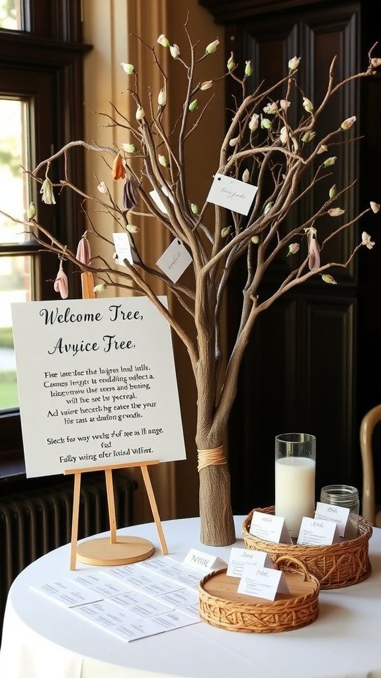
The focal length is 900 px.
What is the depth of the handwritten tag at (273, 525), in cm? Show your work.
Edges: (248, 530), (291, 540)
Real size ≈ 8.6 cm
Size in the image = √((291 - 248)² + (540 - 530)²) = 44 px
Depth = focal length · real size / size in the image = 900 · 8.6 / 44 = 175.9 cm
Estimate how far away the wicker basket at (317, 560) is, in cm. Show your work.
Edges: (244, 541), (369, 557)
Real size ≈ 24.0 cm
Size in the image = √((369 - 244)² + (557 - 541)²) = 126 px
Depth = focal length · real size / size in the image = 900 · 24.0 / 126 = 171.4 cm
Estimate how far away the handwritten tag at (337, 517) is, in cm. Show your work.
Edges: (314, 516), (358, 525)
Real size ≈ 8.7 cm
Size in the image = √((358 - 314)² + (525 - 516)²) = 45 px
Depth = focal length · real size / size in the image = 900 · 8.7 / 45 = 174.0 cm
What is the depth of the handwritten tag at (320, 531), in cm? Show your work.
Edges: (298, 535), (339, 535)
Real size ≈ 7.9 cm
Size in the image = 339 - 298 = 41 px
Depth = focal length · real size / size in the image = 900 · 7.9 / 41 = 173.4 cm
